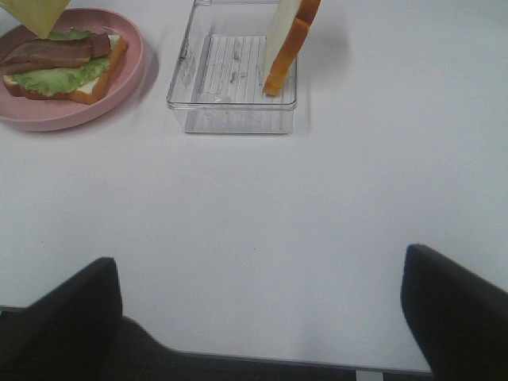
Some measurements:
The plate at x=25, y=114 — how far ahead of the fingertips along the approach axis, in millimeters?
Estimated 354 mm.
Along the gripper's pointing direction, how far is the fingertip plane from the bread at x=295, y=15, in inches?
Roughly 11.9 in ahead of the tips.
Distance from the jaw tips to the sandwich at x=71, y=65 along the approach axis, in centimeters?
The sandwich at x=71, y=65: 37.3 cm.
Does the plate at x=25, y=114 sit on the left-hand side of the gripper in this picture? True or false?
True.
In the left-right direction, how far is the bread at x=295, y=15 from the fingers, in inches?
I'd say 1.8 in to the right.
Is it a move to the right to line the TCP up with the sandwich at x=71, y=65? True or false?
False.
